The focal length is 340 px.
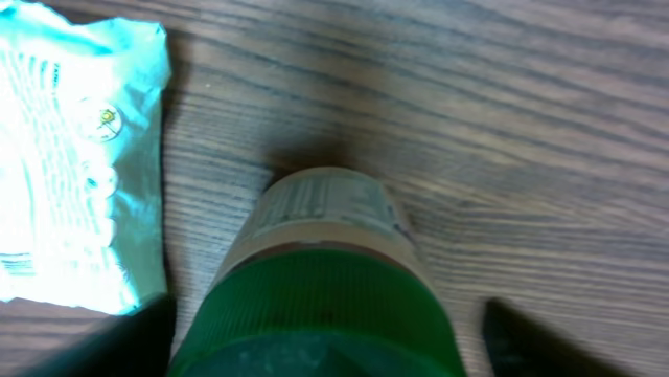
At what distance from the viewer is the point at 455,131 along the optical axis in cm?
12.6

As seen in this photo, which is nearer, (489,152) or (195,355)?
(195,355)

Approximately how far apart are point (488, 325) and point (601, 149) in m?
0.086

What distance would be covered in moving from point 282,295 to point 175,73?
98mm

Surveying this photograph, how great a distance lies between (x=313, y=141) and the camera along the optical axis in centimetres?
12.9

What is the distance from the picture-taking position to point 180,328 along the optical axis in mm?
165

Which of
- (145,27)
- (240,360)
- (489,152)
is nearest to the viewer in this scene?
(240,360)

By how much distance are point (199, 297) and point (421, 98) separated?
131 mm

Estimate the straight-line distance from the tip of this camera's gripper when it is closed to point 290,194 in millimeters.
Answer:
36

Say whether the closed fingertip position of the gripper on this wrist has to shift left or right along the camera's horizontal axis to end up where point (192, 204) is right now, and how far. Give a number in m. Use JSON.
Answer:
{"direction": "left", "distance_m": 0.057}

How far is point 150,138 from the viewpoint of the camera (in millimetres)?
117

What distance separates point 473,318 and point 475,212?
0.056 m

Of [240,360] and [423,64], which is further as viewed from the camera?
[423,64]

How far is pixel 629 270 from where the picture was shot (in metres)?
0.146

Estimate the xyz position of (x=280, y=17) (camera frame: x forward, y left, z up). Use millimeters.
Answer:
(113, 17, 57)

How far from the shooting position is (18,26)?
0.308 feet

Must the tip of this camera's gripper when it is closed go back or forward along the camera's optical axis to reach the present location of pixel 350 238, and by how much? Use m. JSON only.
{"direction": "back", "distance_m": 0.017}

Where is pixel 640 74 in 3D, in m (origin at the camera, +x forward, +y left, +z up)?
(0.117, -0.107, 0.039)

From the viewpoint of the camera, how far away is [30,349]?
17.5 cm

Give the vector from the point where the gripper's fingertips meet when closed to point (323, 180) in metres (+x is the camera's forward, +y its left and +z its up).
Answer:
(0.017, 0.002, 0.037)

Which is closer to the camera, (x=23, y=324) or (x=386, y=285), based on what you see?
(x=386, y=285)

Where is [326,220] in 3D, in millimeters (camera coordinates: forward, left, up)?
(83, 1, -8)

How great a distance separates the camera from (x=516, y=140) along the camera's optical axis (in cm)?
12.6

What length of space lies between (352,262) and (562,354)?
4.3 cm

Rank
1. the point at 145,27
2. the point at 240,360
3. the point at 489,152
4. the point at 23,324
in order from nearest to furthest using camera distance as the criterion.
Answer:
1. the point at 240,360
2. the point at 145,27
3. the point at 489,152
4. the point at 23,324

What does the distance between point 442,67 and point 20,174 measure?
0.487ft

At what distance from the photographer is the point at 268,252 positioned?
7.4cm
